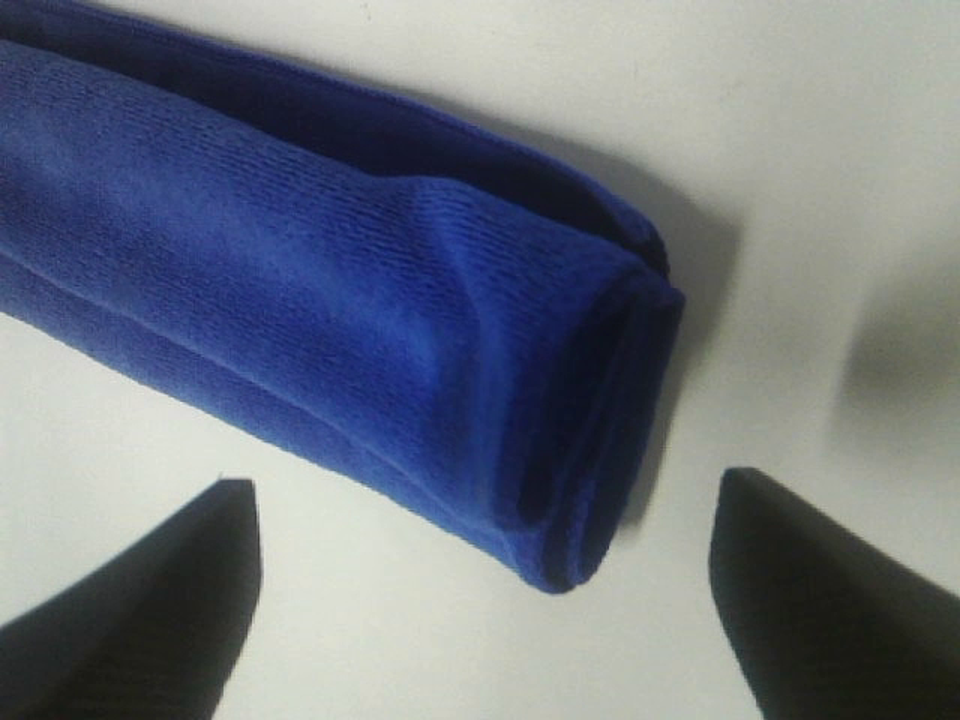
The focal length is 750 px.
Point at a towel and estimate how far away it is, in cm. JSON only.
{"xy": [327, 263], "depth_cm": 14.3}
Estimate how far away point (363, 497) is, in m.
0.218
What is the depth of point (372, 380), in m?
0.144
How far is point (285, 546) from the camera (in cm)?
24.1
